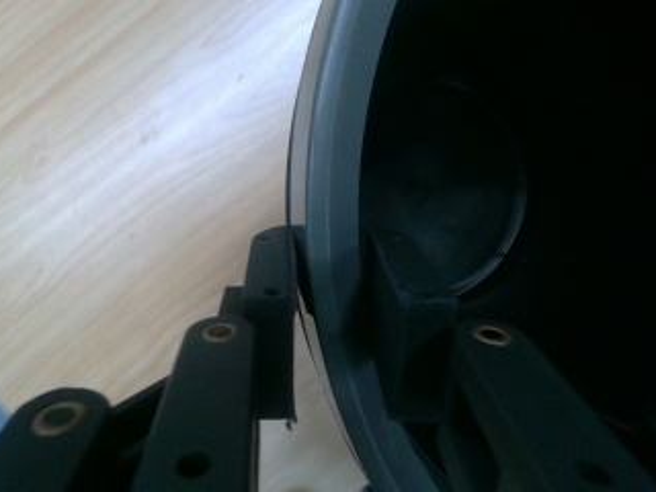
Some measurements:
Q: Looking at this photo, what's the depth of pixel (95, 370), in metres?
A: About 0.364 metres
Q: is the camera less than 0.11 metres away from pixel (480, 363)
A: Yes
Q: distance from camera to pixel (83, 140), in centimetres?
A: About 33.9 centimetres
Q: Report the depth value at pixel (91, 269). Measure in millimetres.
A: About 353 millimetres
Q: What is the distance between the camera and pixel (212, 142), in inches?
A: About 14.0 inches
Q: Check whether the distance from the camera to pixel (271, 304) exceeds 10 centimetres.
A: No
